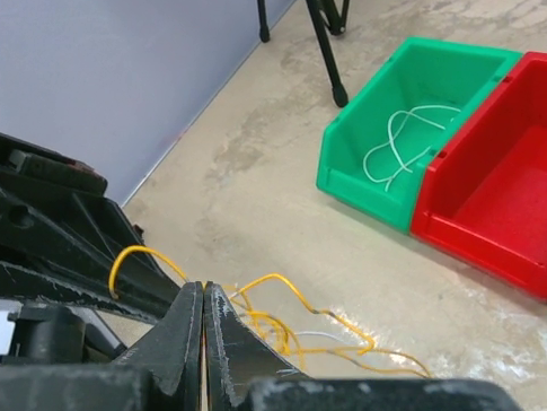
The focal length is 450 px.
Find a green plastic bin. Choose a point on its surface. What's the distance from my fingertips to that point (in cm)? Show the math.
Where the fingertips would meet: pixel (204, 294), depth ≈ 14.9 cm
Green plastic bin: pixel (429, 72), depth ≈ 46.6 cm
Ahead = object depth - fingertip depth = 46.6 - 14.9 = 31.7 cm
Right of the fingertips ≈ 23.5 cm
Down from the fingertips ≈ -19.5 cm
Total distance = sqrt(ahead^2 + right^2 + down^2) = sqrt(31.7^2 + 23.5^2 + (-19.5)^2) = 44.0 cm
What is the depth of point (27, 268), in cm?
17.0
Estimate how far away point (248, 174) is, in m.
0.609
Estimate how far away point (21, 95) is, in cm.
63.1
